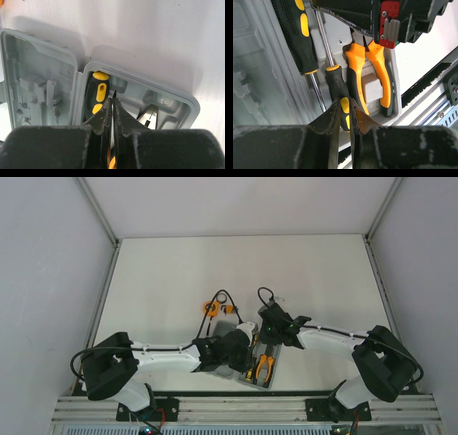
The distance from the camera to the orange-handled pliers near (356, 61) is 14.9 centimetres.
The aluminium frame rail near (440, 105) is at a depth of 26.3 centimetres.
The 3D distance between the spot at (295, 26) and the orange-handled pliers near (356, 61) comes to 6.9 centimetres.
